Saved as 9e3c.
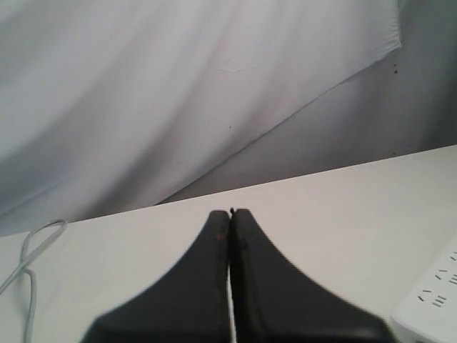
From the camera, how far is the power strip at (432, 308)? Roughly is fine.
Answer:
About 34 cm.
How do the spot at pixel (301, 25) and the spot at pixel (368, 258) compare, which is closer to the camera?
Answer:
The spot at pixel (368, 258).
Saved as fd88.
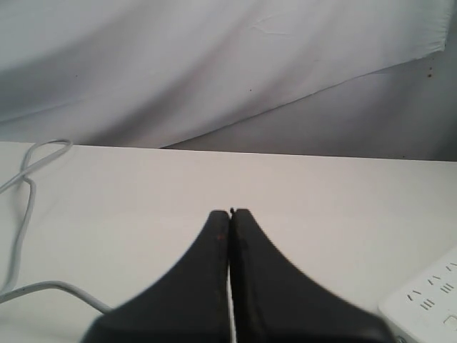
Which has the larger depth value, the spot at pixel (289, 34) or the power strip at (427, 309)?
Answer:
The spot at pixel (289, 34).
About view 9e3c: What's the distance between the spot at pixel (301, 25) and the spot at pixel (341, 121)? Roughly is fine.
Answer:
About 31 cm.
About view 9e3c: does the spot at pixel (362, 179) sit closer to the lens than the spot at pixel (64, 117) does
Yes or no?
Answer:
Yes.
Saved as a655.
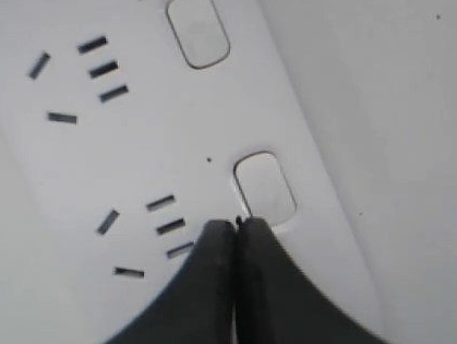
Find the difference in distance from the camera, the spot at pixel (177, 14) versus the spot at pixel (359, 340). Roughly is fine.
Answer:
About 7 cm.
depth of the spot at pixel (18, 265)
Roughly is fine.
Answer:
About 16 cm.
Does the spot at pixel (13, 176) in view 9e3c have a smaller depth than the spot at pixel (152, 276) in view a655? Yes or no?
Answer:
No.
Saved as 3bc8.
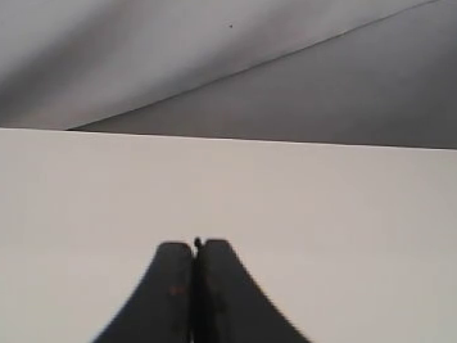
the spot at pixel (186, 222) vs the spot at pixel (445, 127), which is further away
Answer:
The spot at pixel (445, 127).
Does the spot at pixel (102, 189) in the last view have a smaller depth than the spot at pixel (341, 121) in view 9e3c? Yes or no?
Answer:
Yes.
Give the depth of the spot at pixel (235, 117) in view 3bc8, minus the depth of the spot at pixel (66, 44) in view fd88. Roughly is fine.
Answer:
19 cm.
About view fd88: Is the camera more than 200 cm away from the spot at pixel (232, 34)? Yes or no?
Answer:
No.
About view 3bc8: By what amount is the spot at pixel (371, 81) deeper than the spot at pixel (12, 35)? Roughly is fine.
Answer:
About 16 cm.
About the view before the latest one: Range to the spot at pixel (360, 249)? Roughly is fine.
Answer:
About 16 cm.
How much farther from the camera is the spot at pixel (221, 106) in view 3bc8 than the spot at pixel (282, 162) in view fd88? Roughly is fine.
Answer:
32 cm.
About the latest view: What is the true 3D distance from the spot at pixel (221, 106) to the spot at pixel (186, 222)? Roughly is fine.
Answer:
About 50 cm.
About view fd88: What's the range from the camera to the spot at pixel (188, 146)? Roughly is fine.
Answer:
About 103 cm.
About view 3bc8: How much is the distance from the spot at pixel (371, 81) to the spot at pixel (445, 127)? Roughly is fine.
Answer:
About 18 cm.
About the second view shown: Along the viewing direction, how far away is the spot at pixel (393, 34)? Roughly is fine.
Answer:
About 97 cm.
